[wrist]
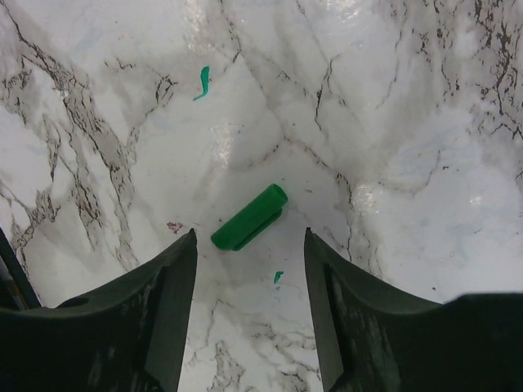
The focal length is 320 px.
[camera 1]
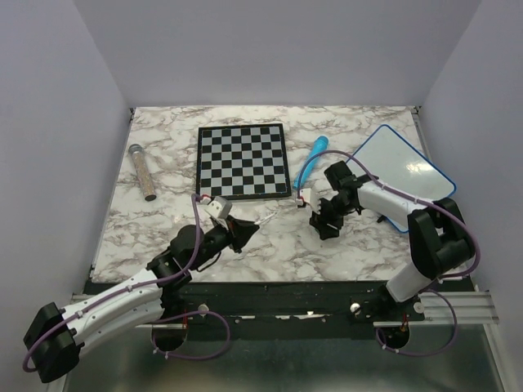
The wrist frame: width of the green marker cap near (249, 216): 1.5 centimeters.
